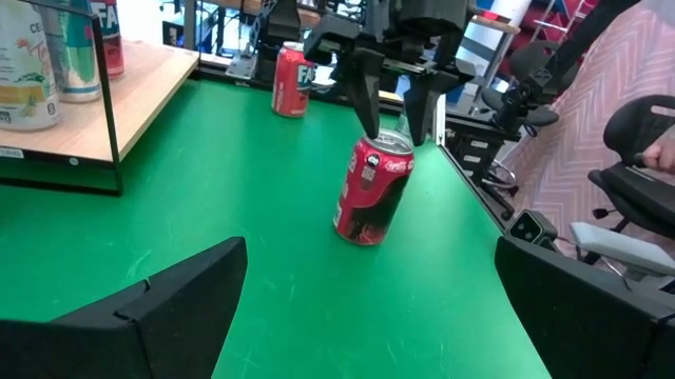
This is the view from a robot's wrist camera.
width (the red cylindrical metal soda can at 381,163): 61 mm
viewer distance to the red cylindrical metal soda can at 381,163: 337 mm
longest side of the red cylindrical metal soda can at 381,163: 131 mm
